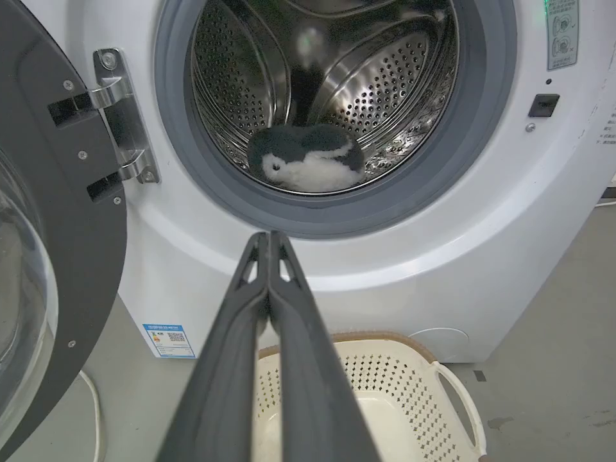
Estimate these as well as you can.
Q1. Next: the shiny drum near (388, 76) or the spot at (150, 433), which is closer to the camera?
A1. The spot at (150, 433).

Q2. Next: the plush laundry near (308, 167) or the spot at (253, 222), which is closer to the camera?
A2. The spot at (253, 222).

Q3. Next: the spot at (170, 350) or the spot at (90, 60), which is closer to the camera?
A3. The spot at (90, 60).

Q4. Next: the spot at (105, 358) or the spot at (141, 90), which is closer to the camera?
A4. The spot at (141, 90).

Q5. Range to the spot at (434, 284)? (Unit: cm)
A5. Around 44.5 centimetres.

